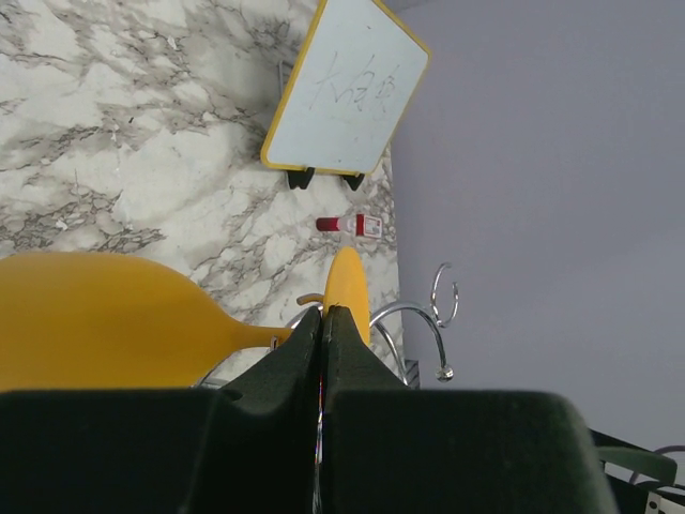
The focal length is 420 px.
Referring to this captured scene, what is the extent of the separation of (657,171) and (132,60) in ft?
2.517

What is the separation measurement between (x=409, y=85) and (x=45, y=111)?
1.603ft

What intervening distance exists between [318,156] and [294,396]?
503mm

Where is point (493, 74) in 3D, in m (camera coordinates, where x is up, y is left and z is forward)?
(0.349, -0.273, 0.772)

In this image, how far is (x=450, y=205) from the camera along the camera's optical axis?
33.89 inches

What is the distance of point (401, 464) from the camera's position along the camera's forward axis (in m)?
0.030

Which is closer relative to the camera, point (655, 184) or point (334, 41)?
point (334, 41)

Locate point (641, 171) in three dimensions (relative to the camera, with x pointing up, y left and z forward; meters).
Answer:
(0.151, -0.492, 0.691)

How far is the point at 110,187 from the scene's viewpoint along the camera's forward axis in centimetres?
34.7

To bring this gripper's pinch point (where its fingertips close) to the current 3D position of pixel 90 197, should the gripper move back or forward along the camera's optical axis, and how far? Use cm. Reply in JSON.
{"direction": "forward", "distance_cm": 18.4}

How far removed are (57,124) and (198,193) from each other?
0.452ft

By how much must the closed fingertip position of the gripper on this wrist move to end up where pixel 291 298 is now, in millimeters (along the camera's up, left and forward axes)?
(-30, 67, 419)

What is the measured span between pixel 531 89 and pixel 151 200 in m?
0.677

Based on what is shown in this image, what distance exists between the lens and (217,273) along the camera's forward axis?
452 mm

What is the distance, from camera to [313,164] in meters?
0.548

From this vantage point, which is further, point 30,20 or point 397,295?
point 397,295

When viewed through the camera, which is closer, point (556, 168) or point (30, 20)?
point (30, 20)

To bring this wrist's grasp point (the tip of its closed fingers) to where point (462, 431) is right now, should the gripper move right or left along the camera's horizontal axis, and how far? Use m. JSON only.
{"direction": "right", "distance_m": 0.016}

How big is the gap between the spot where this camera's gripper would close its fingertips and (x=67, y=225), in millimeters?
271

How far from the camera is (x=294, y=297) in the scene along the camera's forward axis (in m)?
0.573

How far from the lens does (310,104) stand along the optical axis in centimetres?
47.5

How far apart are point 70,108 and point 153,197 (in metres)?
0.093

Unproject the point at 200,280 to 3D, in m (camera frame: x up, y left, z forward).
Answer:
(-0.018, 0.150, 0.431)

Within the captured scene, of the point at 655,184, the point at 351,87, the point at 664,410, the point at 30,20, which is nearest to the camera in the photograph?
the point at 30,20

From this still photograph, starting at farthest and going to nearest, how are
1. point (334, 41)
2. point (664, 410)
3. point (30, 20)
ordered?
point (664, 410)
point (334, 41)
point (30, 20)

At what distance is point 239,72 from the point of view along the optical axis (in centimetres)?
47.4

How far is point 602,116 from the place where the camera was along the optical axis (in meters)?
0.703
